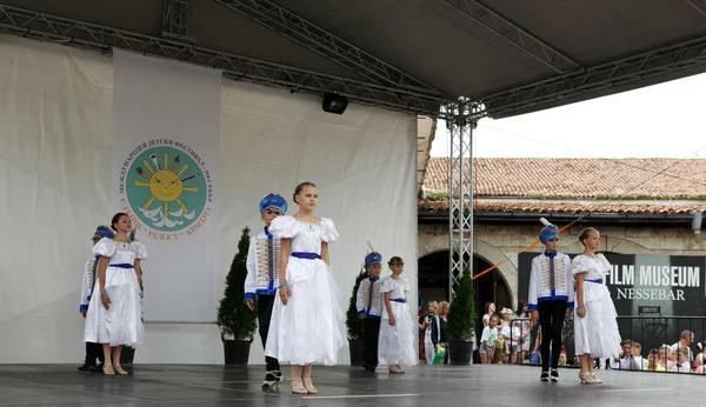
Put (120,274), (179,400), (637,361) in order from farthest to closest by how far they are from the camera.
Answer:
1. (637,361)
2. (120,274)
3. (179,400)

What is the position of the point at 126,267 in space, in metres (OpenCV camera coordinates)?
(-2.37, 0.67, 10.08)

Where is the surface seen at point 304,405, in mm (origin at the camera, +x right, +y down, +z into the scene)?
(-321, 1328, 6336)

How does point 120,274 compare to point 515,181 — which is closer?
point 120,274

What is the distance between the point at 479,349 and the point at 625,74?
23.1 feet

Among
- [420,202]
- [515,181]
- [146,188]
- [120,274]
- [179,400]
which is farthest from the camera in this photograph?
[515,181]

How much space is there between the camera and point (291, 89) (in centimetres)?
1489

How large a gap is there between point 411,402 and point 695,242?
71.6 ft

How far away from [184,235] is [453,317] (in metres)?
5.03

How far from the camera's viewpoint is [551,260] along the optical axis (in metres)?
10.4

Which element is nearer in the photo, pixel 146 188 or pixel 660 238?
pixel 146 188

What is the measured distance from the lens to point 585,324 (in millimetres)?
10078

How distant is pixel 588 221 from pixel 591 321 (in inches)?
695

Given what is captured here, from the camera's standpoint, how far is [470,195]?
1605 cm

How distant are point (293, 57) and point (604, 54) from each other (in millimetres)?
4602

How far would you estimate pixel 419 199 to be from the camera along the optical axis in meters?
26.4

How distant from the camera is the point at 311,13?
559 inches

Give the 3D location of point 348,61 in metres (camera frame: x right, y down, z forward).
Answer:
(-0.06, -2.23, 15.12)

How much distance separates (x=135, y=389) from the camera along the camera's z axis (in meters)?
7.60

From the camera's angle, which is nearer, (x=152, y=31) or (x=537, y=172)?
(x=152, y=31)

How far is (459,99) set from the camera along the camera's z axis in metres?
15.8

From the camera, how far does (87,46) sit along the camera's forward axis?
13.1 metres

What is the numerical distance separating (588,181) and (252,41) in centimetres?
1994
